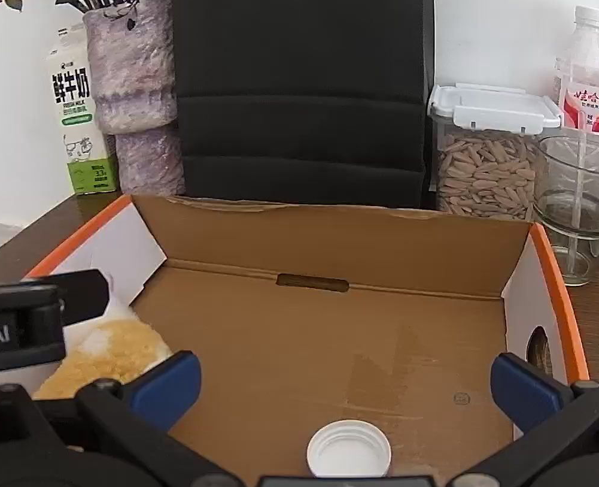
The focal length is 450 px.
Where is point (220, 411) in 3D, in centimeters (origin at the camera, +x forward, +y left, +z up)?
(25.9, 5.0, -10.3)

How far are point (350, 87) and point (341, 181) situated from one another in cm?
9.0

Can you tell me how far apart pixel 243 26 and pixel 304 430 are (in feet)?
1.13

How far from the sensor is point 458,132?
36.0cm

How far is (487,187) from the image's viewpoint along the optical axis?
1.230ft

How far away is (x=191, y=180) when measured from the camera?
18.89 inches

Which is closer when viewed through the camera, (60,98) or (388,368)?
(388,368)

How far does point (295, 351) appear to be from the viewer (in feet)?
0.97

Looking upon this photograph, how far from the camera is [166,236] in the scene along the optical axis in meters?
0.38

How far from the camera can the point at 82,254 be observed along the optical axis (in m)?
0.32

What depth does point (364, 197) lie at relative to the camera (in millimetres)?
417

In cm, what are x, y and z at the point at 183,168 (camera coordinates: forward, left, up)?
(52.7, 14.3, 9.1)

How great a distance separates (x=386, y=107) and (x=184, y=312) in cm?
24.0

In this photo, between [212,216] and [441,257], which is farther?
[212,216]

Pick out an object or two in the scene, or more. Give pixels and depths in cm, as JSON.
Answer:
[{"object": "cardboard box", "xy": [335, 230], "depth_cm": 32.8}, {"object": "white bottle cap", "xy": [347, 447], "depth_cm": 21.6}]

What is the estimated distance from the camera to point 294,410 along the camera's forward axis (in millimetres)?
255

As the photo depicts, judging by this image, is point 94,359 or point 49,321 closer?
point 49,321

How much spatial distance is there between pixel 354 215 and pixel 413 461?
17.3 centimetres
